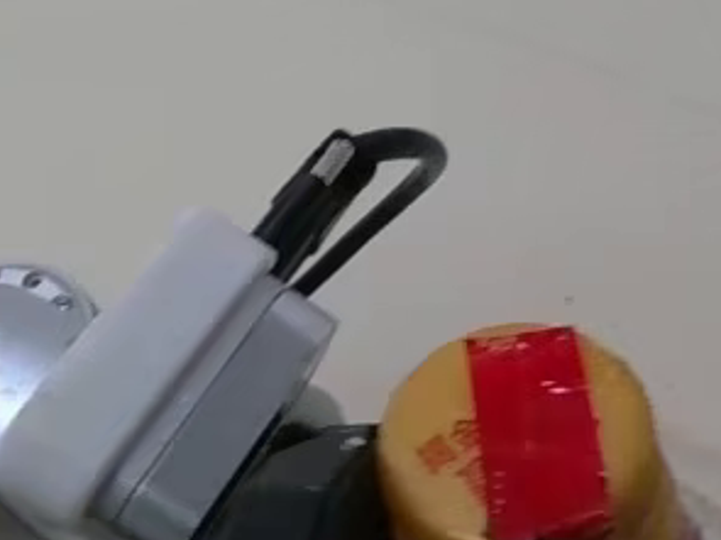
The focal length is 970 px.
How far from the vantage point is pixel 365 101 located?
450 mm

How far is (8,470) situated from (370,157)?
0.271 feet

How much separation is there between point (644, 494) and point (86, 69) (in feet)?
1.581

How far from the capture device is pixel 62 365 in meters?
0.150

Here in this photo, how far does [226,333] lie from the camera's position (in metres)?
0.152

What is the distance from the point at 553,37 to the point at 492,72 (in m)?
0.034

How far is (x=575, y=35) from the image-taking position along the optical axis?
1.455ft

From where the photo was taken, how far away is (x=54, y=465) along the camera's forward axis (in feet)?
0.460

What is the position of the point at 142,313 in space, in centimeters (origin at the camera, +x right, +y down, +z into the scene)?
(-3.3, 0.7, 15.2)

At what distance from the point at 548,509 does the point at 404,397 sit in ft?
0.063

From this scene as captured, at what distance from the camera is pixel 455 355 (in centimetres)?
9.4

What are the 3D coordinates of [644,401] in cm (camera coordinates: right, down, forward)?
(2.6, 1.2, 8.6)

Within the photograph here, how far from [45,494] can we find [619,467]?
0.297ft

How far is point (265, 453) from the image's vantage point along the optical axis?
15.6 cm

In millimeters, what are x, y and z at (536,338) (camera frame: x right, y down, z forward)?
(17, 7, 93)

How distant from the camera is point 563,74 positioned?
428mm

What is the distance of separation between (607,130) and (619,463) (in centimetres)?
33.6

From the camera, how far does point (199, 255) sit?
15.6 cm
